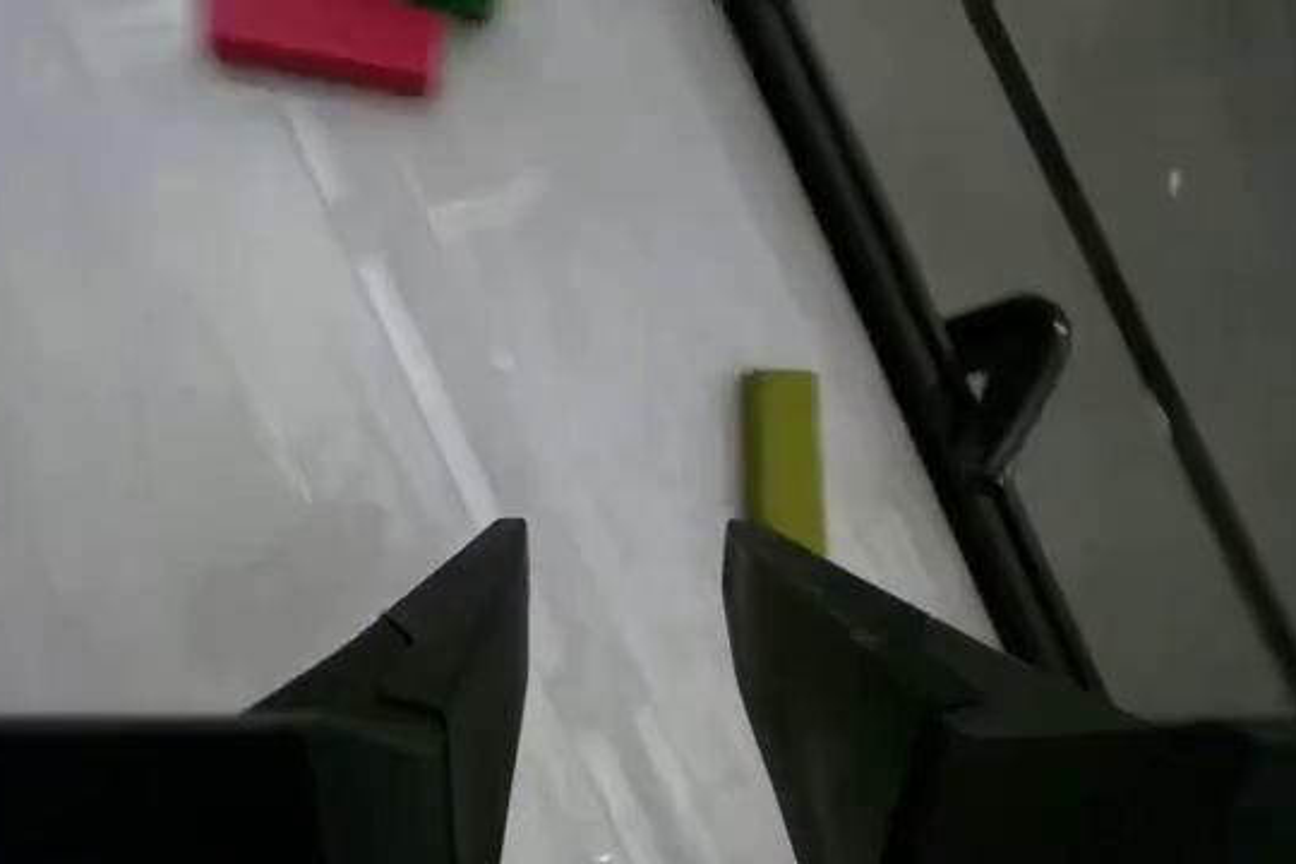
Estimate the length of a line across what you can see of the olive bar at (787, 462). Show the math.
True span ~ 3.0 cm
Opposite edges: (742, 464), (821, 462)
Span in the image = sqrt((821 - 742)**2 + (464 - 462)**2) = 79 px
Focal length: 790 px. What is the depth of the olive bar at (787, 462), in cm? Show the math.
Depth = focal length * true span / span in the image = 790 * 3.0 / 79 = 30.0 cm
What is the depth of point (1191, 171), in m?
1.02
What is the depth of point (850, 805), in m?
0.07
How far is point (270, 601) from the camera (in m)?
0.24
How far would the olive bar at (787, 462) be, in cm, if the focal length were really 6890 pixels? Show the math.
Depth = focal length * true span / span in the image = 6890 * 3.0 / 79 = 261.6 cm
